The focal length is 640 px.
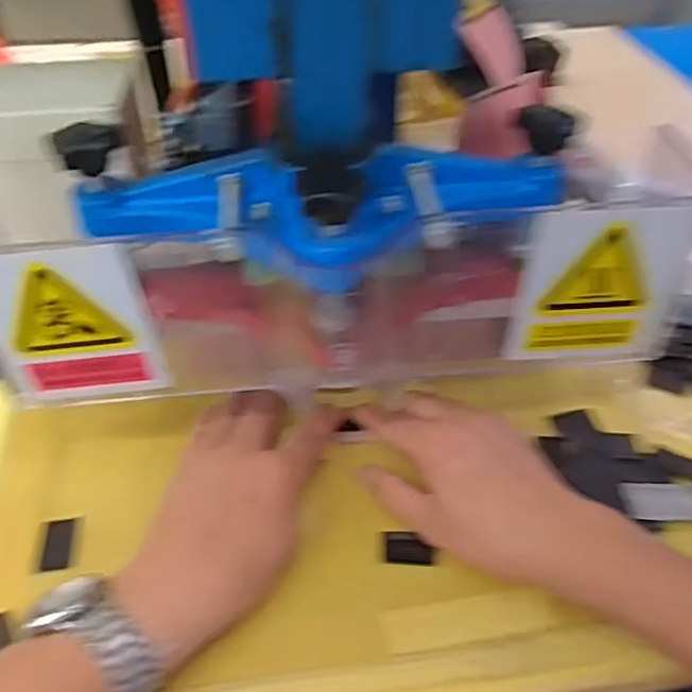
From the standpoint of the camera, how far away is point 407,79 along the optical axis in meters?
0.898

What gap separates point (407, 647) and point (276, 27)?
328mm

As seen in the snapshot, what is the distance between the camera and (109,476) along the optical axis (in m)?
0.443

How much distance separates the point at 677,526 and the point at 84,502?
0.387m

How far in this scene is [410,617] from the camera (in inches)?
14.55

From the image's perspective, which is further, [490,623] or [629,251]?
[490,623]

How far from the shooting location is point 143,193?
343 millimetres

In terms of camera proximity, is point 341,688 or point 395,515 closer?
point 341,688

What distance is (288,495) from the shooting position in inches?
15.17

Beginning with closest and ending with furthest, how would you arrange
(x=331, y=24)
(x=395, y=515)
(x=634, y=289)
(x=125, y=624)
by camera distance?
1. (x=331, y=24)
2. (x=125, y=624)
3. (x=634, y=289)
4. (x=395, y=515)

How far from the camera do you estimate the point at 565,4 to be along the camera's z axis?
4.726 ft

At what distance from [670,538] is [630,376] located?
0.436 feet

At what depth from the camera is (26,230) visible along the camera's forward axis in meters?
0.399

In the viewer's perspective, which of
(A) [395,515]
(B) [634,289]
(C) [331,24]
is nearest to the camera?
(C) [331,24]

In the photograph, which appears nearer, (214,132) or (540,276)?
(540,276)

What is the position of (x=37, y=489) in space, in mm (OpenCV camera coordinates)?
(-207, 96, 431)

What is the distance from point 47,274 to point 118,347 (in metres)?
0.054

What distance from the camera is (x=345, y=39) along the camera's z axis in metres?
0.284

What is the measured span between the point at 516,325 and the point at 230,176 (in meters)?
0.174

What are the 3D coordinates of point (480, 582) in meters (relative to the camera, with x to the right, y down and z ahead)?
(0.077, 0.136, 0.370)

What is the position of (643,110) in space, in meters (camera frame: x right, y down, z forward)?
(0.430, -0.340, 0.929)

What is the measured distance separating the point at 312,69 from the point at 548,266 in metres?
0.151

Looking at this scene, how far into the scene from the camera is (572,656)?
13.62 inches
